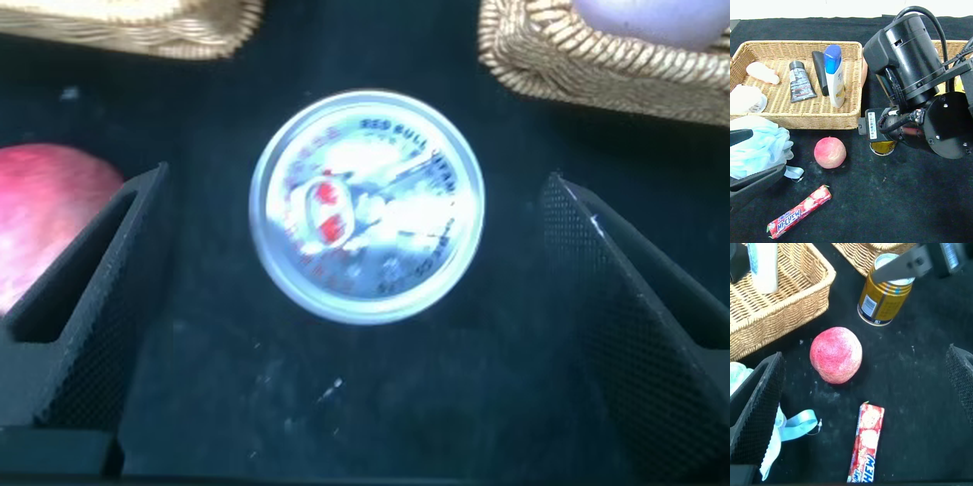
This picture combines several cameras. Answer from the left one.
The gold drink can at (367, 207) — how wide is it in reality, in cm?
6cm
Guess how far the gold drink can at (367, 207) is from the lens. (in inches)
5in
